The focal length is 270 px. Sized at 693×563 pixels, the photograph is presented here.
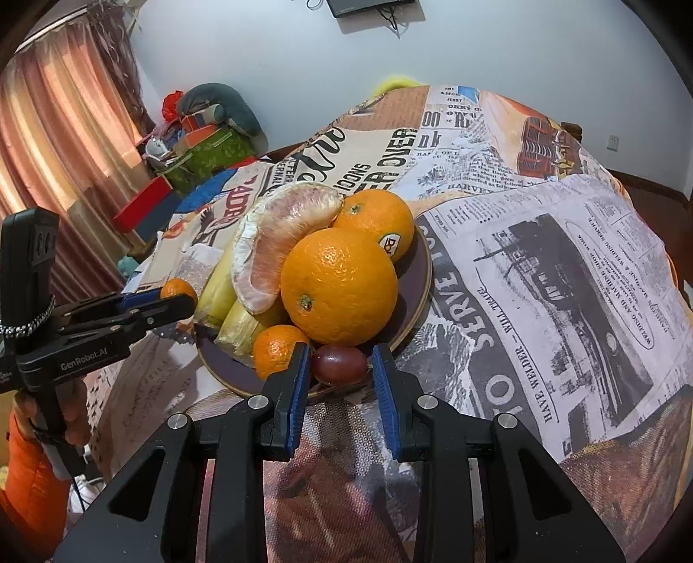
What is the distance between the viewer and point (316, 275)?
128 mm

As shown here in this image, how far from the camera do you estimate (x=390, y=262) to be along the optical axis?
13.8cm

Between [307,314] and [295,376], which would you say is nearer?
[295,376]

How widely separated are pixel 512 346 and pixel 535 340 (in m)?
0.015

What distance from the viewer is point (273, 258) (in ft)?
0.527

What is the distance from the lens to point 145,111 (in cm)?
127.2

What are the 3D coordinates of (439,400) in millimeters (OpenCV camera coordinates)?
(33, 37, 77)

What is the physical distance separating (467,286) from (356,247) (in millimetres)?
85

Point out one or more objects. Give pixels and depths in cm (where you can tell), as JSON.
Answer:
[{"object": "newspaper-print cloth", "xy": [541, 269], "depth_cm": 14.8}, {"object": "orange sleeve", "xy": [30, 467]}, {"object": "big orange", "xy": [338, 285], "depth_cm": 12.5}]

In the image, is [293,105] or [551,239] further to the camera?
[293,105]

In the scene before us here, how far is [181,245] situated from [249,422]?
15.34 inches

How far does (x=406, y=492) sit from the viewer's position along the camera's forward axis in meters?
0.095

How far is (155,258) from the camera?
0.385 m

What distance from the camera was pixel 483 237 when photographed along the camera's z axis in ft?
0.591

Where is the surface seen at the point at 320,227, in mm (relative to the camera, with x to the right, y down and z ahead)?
(-12, -40, 176)

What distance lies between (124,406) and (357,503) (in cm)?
22.2

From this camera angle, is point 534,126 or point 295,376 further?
point 534,126

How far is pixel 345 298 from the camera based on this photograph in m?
0.125
